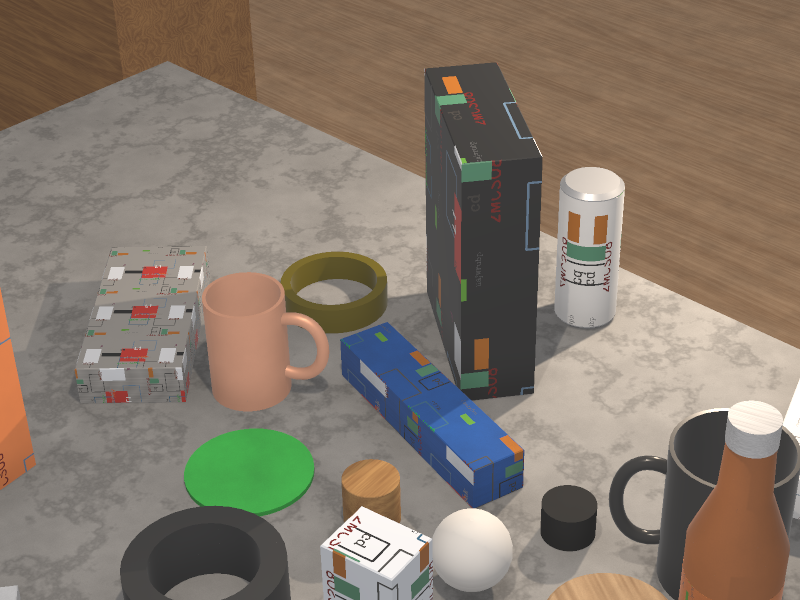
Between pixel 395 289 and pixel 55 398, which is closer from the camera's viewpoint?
pixel 55 398

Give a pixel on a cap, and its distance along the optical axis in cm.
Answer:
(568,518), 107.8 cm

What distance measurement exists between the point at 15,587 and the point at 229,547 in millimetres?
149

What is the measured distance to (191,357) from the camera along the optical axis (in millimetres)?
1273

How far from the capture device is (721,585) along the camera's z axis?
88.1 centimetres

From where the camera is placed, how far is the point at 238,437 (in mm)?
1196

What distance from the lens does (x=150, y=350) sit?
1.241 meters

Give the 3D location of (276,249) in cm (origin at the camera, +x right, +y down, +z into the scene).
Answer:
(-11.5, -4.7, 142.9)

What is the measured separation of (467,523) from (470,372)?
0.678ft

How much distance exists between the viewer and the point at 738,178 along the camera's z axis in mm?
2959

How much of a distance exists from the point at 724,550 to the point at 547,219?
1999 millimetres

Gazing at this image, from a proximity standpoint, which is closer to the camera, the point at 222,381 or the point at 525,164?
the point at 525,164

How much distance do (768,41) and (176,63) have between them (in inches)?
57.29

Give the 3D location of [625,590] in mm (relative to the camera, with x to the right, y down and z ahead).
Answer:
(127, 164, 863)

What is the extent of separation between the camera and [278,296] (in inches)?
48.11

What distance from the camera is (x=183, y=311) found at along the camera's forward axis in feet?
4.218

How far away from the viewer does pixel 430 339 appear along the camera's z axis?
1306 millimetres

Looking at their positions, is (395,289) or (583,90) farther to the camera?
(583,90)
